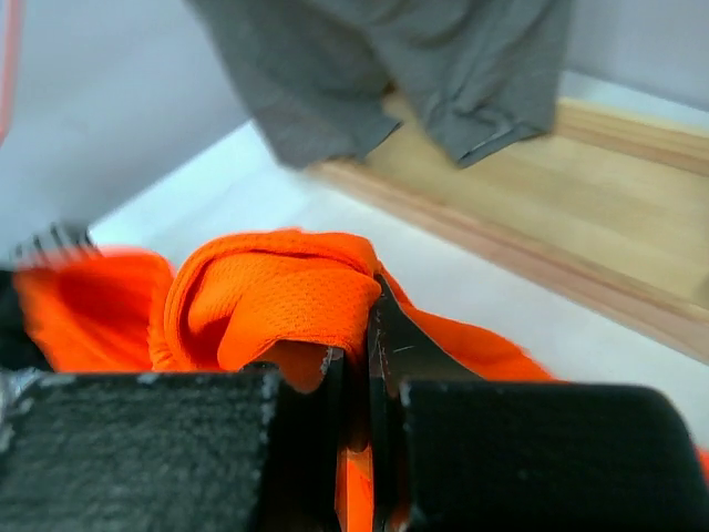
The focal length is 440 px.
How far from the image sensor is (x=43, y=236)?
0.659 meters

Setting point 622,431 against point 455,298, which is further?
point 455,298

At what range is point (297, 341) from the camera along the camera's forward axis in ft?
0.342

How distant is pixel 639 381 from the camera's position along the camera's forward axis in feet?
1.220

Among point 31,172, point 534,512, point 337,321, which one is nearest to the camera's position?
point 534,512

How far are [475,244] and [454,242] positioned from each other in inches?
1.29

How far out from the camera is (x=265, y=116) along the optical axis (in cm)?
59.0

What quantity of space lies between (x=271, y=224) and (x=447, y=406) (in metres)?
0.611

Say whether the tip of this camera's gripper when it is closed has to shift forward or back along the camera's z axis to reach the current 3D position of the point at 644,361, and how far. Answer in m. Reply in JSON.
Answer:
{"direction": "forward", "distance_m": 0.227}

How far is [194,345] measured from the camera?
14.6 cm

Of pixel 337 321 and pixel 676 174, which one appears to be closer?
pixel 337 321

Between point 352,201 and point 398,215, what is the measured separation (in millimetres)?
86

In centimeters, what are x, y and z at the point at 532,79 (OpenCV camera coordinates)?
(21.7, -24.1, 51.8)

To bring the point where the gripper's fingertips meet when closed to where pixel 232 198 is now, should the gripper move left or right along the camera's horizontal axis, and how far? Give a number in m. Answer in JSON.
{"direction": "left", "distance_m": 0.206}

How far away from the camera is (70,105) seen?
1.963 feet

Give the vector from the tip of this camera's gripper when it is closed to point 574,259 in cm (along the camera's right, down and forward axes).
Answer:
(20.6, -2.8, 24.7)

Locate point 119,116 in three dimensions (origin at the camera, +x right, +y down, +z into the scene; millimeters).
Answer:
(-378, -243, 645)

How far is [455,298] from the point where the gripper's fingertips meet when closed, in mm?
341

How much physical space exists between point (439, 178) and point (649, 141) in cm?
25.8

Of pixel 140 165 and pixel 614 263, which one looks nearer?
pixel 614 263

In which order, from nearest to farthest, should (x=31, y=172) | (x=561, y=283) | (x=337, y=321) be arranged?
(x=337, y=321) → (x=561, y=283) → (x=31, y=172)

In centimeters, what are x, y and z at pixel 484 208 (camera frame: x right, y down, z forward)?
(15.9, -7.9, 53.3)

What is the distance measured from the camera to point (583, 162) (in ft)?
1.760

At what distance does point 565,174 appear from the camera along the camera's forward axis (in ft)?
1.757

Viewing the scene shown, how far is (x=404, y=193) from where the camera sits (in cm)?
51.3

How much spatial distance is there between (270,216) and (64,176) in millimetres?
332

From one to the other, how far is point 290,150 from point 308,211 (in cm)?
9.8
